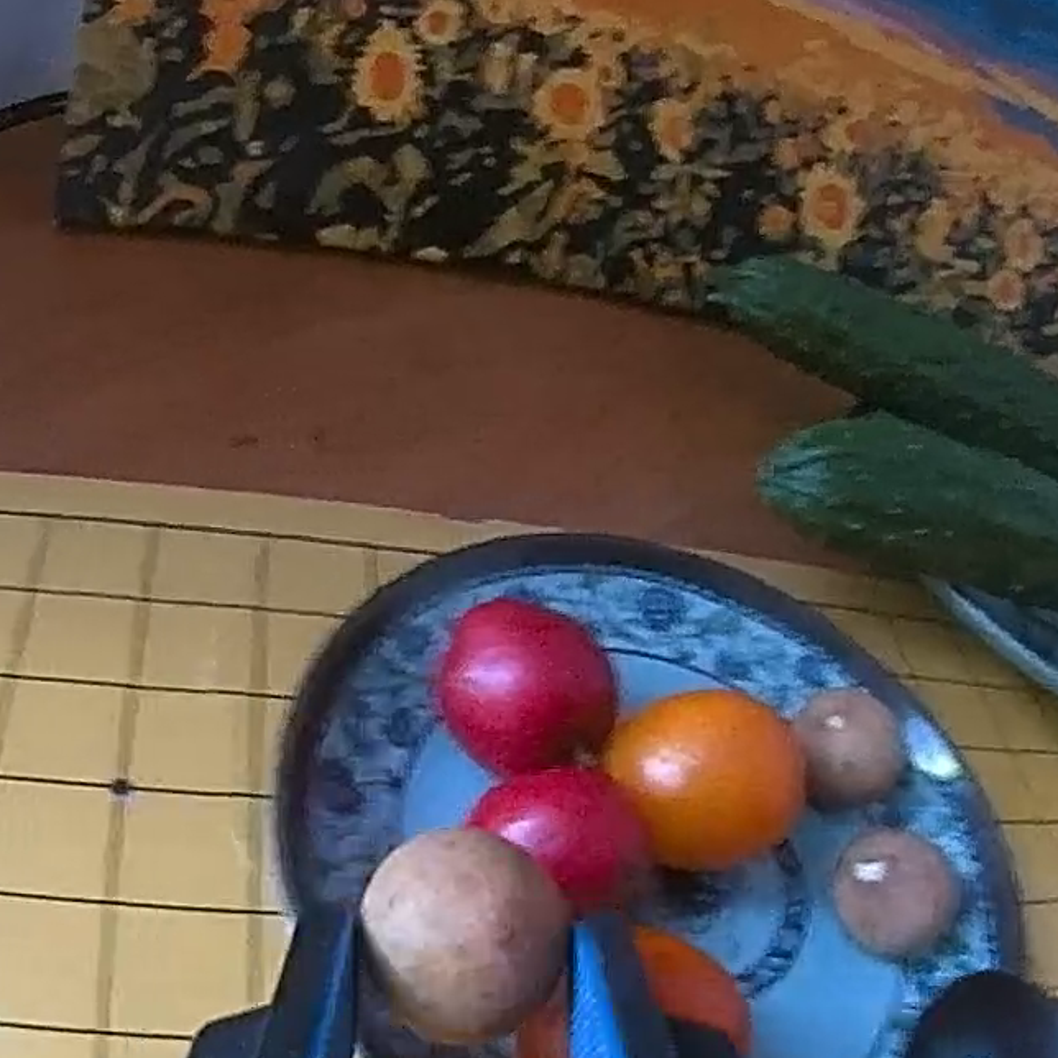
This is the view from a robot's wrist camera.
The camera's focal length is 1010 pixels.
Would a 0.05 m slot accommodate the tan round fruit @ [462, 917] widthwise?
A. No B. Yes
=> B. Yes
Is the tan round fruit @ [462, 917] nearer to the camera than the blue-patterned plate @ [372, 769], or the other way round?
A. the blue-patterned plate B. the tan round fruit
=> B. the tan round fruit
